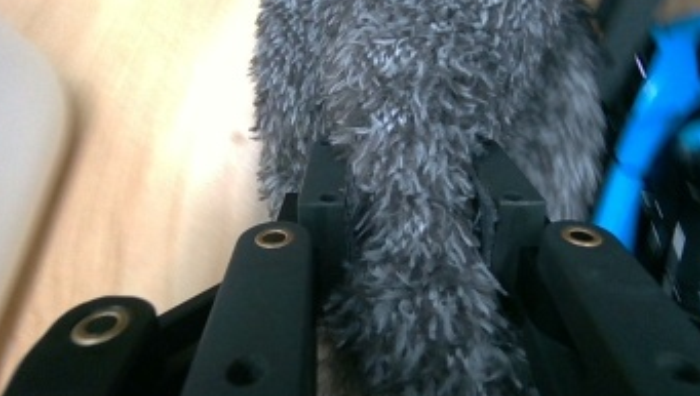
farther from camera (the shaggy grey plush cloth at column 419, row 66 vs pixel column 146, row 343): the shaggy grey plush cloth at column 419, row 66
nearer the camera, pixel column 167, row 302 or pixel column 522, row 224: pixel column 522, row 224
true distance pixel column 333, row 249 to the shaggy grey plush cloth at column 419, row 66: 40 millimeters
